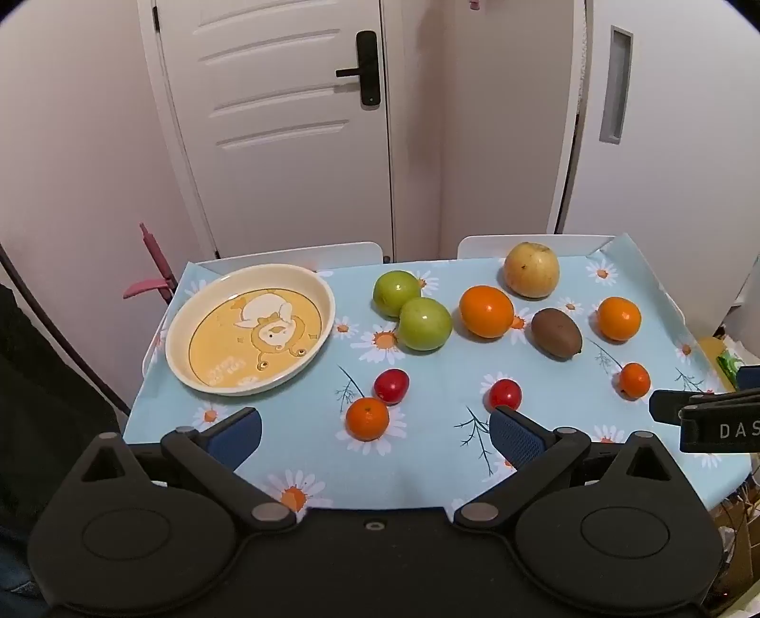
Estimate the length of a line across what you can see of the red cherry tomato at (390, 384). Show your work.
True size ≈ 2.9 cm
Edge pixels: (378, 376), (404, 394)
Size in the image = √((404 - 378)² + (394 - 376)²) = 32 px
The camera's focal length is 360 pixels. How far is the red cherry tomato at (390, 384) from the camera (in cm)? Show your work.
Depth = focal length · true size / size in the image = 360 · 2.9 / 32 = 32.6 cm
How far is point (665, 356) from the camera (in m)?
0.336
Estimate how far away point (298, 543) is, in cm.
5.3
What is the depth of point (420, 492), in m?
0.265
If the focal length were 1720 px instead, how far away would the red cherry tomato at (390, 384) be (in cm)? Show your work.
Depth = focal length · true size / size in the image = 1720 · 2.9 / 32 = 155.9 cm
